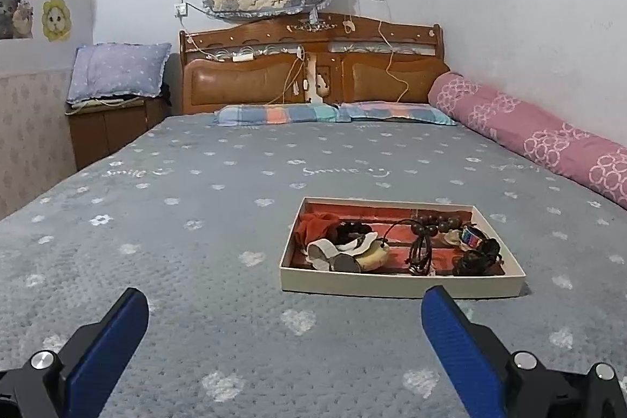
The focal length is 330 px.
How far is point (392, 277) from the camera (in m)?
0.37
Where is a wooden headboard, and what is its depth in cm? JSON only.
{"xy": [341, 56], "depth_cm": 198.4}
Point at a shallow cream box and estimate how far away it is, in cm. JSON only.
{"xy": [296, 278], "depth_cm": 39.7}
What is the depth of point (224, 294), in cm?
40.1
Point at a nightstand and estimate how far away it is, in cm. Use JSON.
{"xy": [101, 130], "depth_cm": 182.4}
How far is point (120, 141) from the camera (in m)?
1.84
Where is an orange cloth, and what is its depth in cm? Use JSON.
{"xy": [314, 227], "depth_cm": 46.3}
